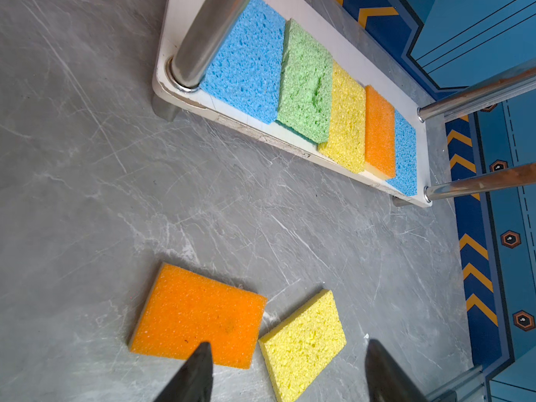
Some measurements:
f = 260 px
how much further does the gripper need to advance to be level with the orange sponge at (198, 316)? ~0.113 metres
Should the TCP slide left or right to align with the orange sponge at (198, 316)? left
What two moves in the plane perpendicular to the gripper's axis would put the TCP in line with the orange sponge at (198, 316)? left by 0.083 metres, down by 0.105 metres
